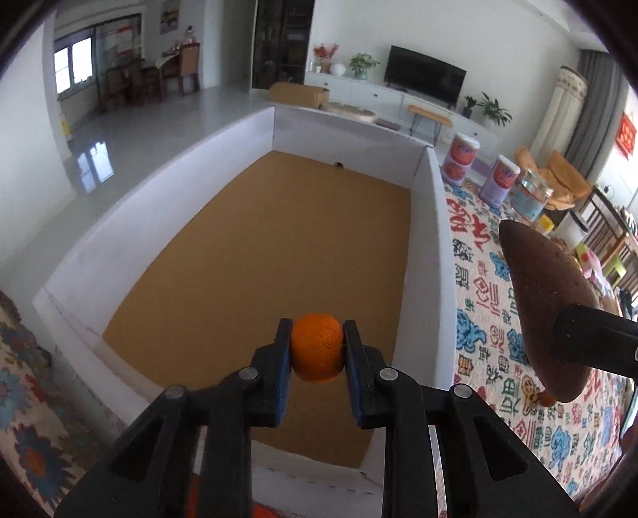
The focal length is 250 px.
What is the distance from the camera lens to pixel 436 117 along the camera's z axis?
2.013 m

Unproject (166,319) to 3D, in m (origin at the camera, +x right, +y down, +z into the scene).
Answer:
(-0.152, 0.057, 0.213)

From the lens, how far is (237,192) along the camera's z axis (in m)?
0.350

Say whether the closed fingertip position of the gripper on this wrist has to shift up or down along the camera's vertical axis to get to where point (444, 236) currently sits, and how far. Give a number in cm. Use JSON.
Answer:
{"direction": "up", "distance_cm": 6.0}

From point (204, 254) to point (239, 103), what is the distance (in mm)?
2958

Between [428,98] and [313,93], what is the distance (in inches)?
51.49

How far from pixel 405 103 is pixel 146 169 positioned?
2.594 m

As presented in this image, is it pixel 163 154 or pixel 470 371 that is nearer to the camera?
pixel 470 371

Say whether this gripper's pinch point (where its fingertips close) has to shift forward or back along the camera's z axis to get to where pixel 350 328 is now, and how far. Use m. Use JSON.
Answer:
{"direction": "back", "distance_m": 0.031}

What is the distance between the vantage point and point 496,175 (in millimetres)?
416

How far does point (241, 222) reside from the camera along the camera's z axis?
0.311 meters

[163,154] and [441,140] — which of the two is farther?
[441,140]

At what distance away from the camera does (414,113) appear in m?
2.207

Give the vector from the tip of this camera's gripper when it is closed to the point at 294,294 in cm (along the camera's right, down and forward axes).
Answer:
(-2.2, -0.2, 12.4)

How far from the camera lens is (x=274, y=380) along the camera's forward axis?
2.94 inches

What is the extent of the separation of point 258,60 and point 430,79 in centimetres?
216.5

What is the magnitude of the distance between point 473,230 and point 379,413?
439mm

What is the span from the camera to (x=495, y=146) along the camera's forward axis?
6.624 feet

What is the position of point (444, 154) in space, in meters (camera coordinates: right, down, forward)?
(1.273, -1.079, 2.032)

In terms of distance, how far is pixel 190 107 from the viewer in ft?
7.586

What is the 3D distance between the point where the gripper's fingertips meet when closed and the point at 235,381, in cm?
6.5

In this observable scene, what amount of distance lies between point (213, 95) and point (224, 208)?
3603 mm

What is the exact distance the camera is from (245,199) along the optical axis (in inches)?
13.44

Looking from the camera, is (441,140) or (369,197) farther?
(441,140)

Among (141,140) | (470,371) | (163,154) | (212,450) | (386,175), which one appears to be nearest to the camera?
(212,450)

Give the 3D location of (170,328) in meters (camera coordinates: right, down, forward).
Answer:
(-0.145, 0.064, 0.209)

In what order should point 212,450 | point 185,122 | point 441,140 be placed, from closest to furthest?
point 212,450
point 185,122
point 441,140
